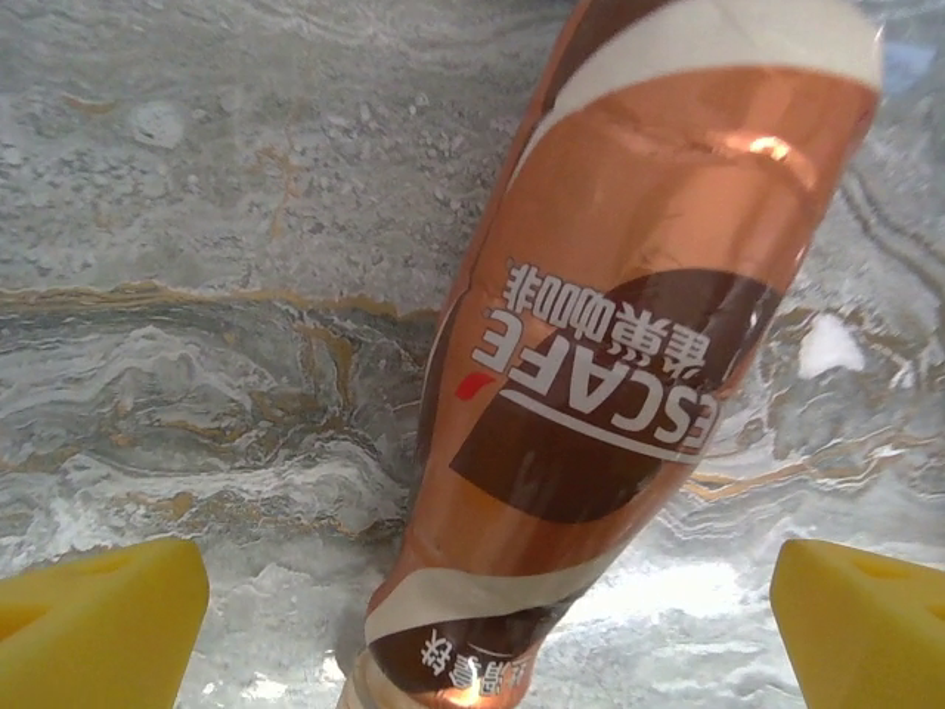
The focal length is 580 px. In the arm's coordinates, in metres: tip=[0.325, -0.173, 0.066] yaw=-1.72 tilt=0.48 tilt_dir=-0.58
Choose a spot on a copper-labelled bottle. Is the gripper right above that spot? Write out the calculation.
Copper-labelled bottle: at (620, 340)
Going straight down, the gripper lands at: (481, 562)
Gap right in the image ≈ 0.019 m
Gap up in the image ≈ 0.037 m
Image right, in the arm's axes = (cos(yaw), sin(yaw)) = (cos(-1.72), sin(-1.72)) = (-0.149, -0.989)
Image up, in the arm's axes = (-sin(yaw), cos(yaw)) = (0.989, -0.149)
Move = gap right × image right + gap up × image up = 0.019 × (-0.149, -0.989) + 0.037 × (0.989, -0.149) = (0.034, -0.024) m
Target = tip + move = (0.325, -0.173) + (0.034, -0.024) = (0.359, -0.197) m
Distance to move = √(0.034² + (-0.024)²) = 0.042 m
Lined up (within 0.02 m)? 0.042 ≥ 0.02, so no
